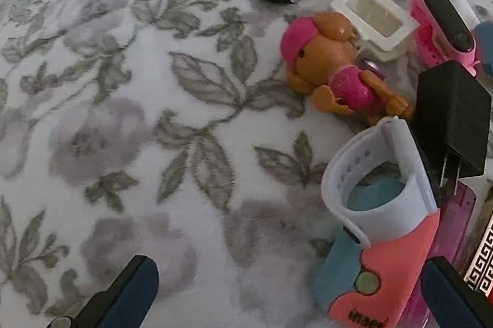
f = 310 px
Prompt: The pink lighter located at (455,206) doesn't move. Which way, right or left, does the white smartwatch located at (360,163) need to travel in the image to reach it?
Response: right

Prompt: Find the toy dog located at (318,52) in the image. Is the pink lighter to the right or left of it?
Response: right

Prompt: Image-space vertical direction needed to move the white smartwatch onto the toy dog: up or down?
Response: up

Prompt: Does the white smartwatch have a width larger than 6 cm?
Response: no

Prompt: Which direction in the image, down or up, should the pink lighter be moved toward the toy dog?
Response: up

